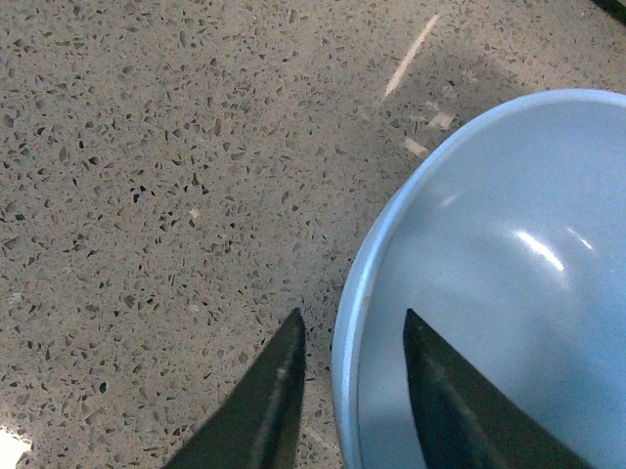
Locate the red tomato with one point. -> The camera can't see the red tomato from here.
